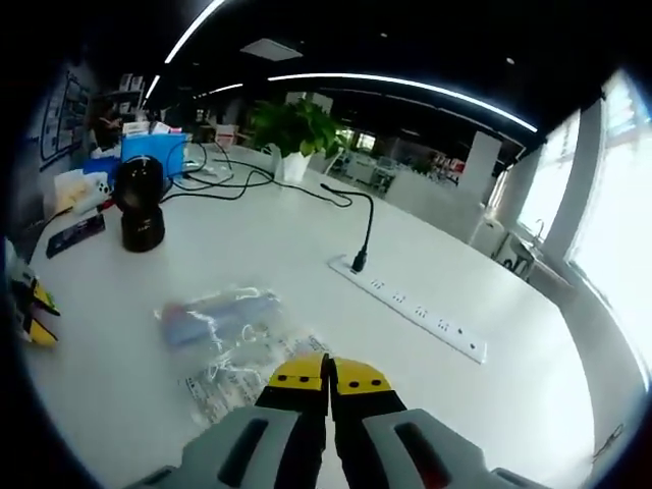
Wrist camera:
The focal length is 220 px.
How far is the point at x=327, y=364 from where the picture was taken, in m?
0.103
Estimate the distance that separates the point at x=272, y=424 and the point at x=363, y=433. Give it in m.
0.028
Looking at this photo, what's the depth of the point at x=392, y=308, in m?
0.298
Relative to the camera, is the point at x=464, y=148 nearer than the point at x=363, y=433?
no
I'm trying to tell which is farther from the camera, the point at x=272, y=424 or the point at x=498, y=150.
point at x=498, y=150
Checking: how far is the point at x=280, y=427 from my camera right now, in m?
0.048
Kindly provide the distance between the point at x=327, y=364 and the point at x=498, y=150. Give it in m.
5.588
